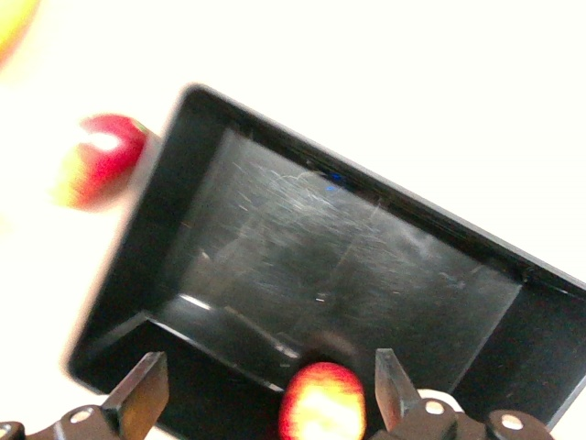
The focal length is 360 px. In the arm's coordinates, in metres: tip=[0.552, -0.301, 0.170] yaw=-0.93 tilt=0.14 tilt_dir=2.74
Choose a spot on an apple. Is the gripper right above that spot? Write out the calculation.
Apple: pixel (322, 407)
Going straight down, the gripper lands at: (306, 262)
Offset right in the image ≈ 0.017 m
Offset up in the image ≈ -0.105 m
Image right, in the arm's axes = (cos(yaw), sin(yaw)) = (cos(-0.93), sin(-0.93)) = (0.598, -0.802)
Image up, in the arm's axes = (-sin(yaw), cos(yaw)) = (0.802, 0.598)
Move = offset right * image right + offset up * image up = 0.017 * (0.598, -0.802) + (-0.105) * (0.802, 0.598) = (-0.074, -0.076) m
Goal = tip + move = (0.552, -0.301) + (-0.074, -0.076) = (0.478, -0.377) m
Length of the move = sqrt((-0.074)^2 + (-0.076)^2) = 0.106 m
Lined up (within 0.02 m)? 0.106 >= 0.02, so no
